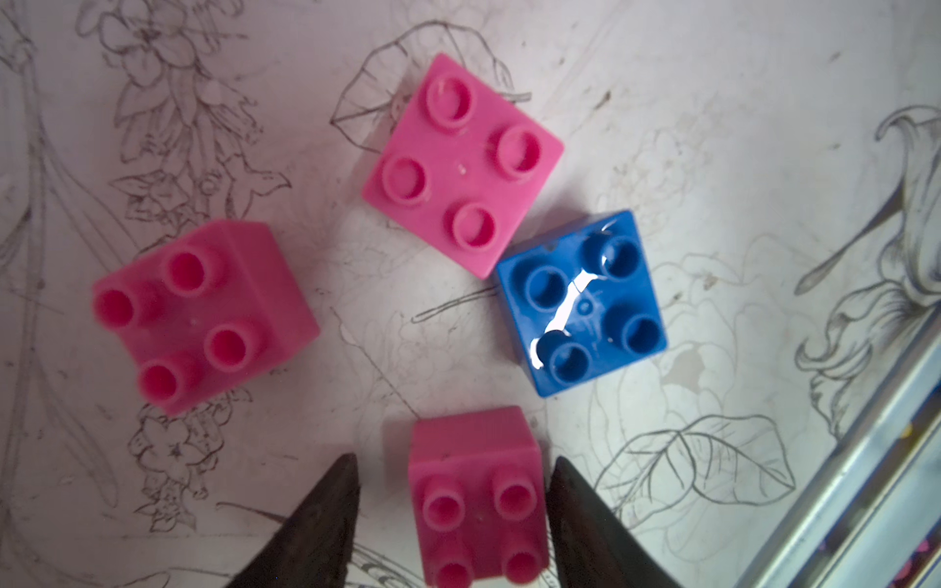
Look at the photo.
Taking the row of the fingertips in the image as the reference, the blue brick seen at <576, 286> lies above it.
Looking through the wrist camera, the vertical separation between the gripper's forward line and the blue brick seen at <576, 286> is 5.6 centimetres up.
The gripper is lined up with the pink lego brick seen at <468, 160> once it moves 0.3 centimetres right and 7.9 centimetres up.
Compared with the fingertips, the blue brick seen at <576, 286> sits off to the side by 2.6 centimetres right.
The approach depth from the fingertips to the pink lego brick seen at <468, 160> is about 1.0 centimetres.
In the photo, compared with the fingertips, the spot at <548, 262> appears higher.
